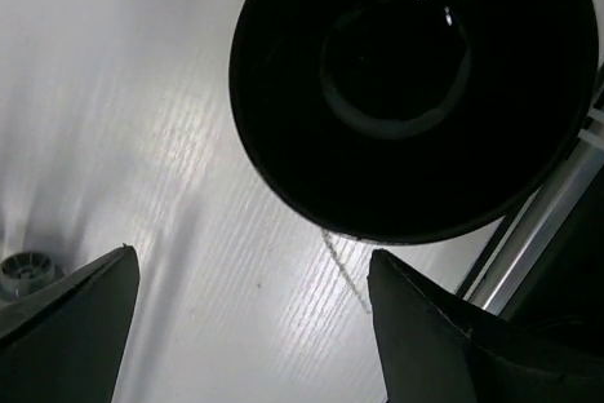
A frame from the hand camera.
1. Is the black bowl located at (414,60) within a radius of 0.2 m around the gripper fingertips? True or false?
true
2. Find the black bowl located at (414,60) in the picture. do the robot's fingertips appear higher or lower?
lower
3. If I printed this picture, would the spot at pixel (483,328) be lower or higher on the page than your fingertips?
lower
